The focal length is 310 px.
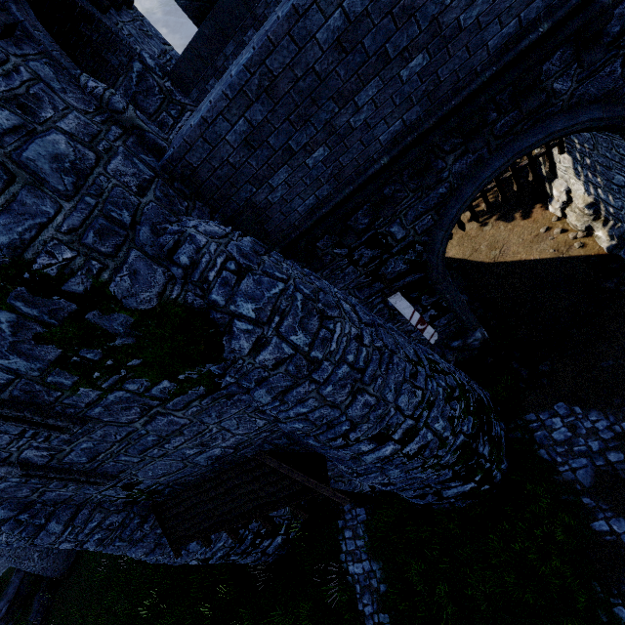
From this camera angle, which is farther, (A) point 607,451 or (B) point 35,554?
(B) point 35,554

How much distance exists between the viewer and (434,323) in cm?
1014

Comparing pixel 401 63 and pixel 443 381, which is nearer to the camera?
pixel 401 63

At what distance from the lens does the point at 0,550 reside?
20.5m

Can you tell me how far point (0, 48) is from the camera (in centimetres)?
380

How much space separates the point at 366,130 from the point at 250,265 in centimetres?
303

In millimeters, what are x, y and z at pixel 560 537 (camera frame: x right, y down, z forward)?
(6096, 5543, 7695)

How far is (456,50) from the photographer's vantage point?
4578 mm

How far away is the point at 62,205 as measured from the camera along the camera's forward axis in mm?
3295

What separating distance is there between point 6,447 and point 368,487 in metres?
9.62

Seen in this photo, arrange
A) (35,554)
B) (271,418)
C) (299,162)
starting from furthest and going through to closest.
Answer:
1. (35,554)
2. (271,418)
3. (299,162)

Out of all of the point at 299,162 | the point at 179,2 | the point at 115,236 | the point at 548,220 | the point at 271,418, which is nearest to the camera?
the point at 115,236

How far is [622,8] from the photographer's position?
4.88 meters

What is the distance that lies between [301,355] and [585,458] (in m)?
8.72

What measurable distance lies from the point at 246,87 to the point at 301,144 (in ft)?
3.67

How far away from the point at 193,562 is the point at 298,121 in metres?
13.6

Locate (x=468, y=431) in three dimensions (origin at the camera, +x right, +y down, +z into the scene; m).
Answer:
(3.80, 2.89, 7.62)

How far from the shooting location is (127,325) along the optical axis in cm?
384

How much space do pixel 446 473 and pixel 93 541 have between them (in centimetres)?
988

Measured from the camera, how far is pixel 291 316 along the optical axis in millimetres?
4602

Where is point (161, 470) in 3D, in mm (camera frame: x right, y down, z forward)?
(-3557, 3718, 7367)

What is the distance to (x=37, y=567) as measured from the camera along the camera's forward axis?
21.5 metres

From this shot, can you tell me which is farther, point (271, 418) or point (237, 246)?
point (271, 418)
